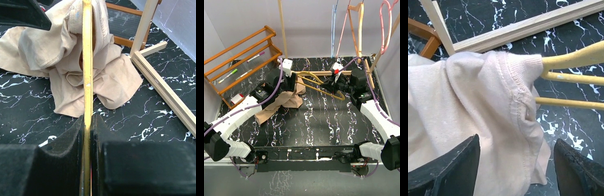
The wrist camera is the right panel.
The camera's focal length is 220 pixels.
Euclidean distance to the pale wooden bar @ (566, 15) from fingertips:
37.8 centimetres
